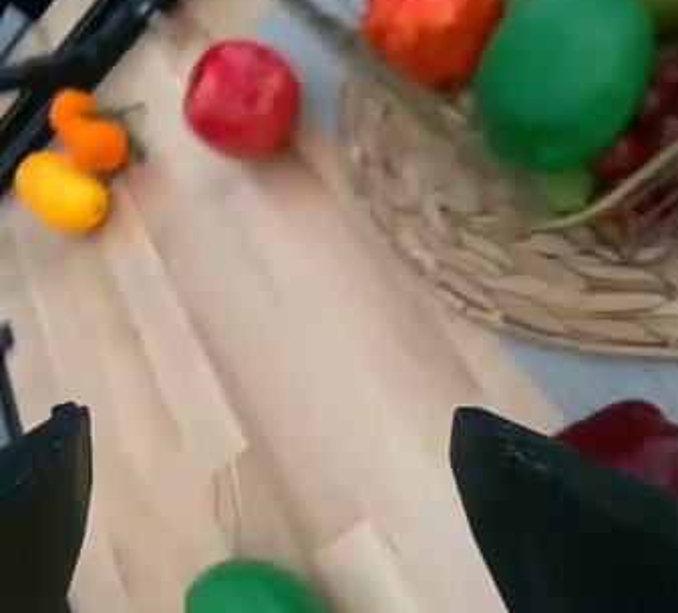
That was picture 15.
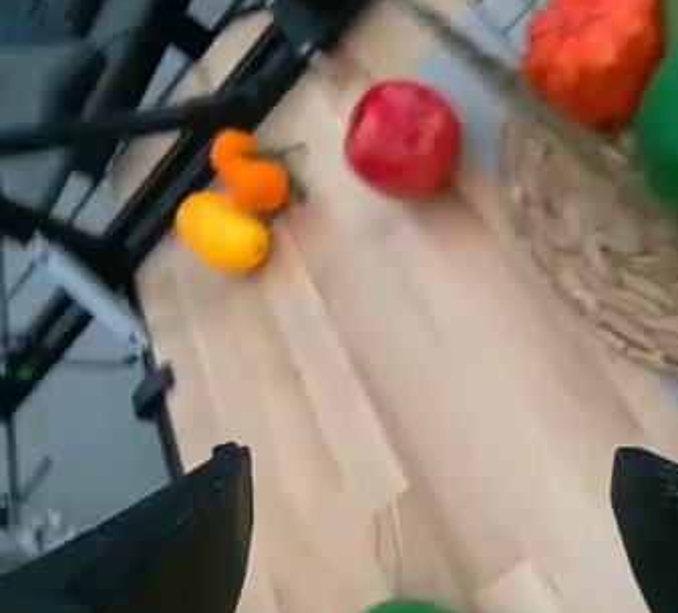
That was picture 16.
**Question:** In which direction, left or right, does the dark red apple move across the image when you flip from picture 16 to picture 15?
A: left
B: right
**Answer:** A: left

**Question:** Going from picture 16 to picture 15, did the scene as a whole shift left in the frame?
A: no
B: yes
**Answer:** B: yes

